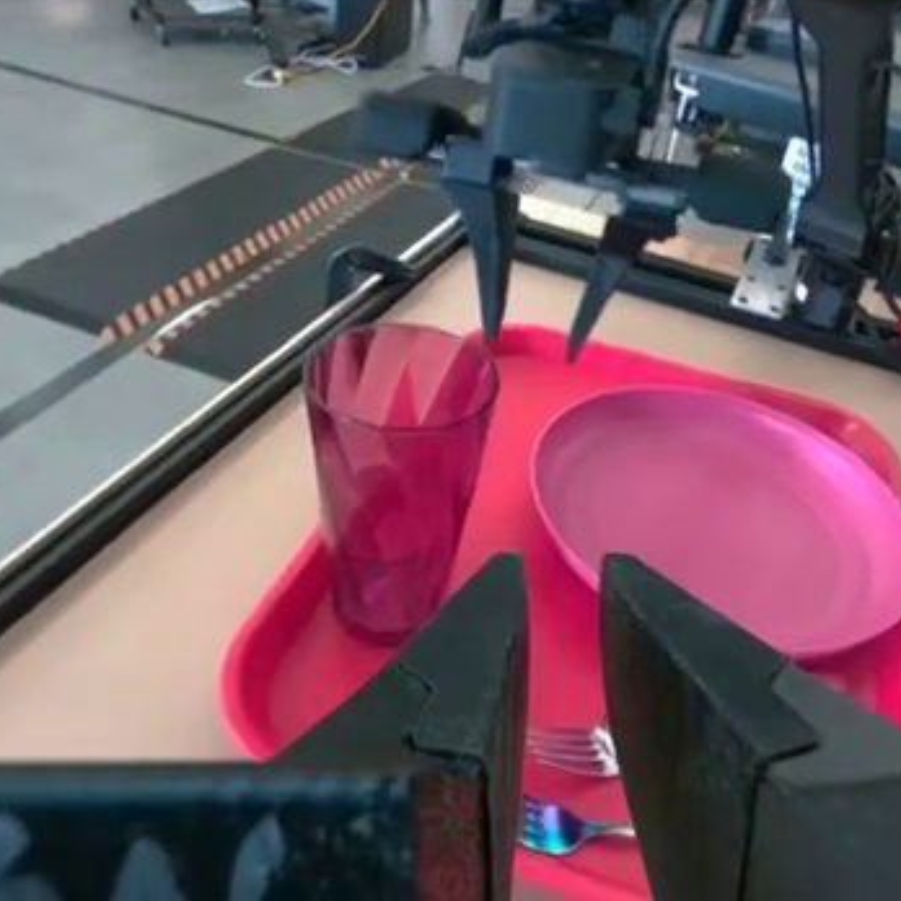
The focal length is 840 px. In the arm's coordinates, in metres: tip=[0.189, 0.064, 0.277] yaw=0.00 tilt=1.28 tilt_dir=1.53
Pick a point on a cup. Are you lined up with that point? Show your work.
Cup: at (400, 475)
Spot straight below the gripper: below the picture
Error right in the picture: about -0.032 m
Error up in the picture: about 0.224 m
Picture right, in the arm's axes = (cos(yaw), sin(yaw)) = (cos(0.00), sin(0.00)) = (1.000, 0.000)
Picture up, in the arm's axes = (-sin(yaw), cos(yaw)) = (0.000, 1.000)
Move = error right * picture right + error up * picture up = -0.032 * (1.000, 0.000) + 0.224 * (0.000, 1.000) = (-0.032, 0.224) m
Goal = tip + move = (0.189, 0.064) + (-0.032, 0.224) = (0.157, 0.288) m
Distance to move = sqrt((-0.032)^2 + 0.224^2) = 0.226 m
Lined up (within 0.02 m)? 0.226 >= 0.02, so no
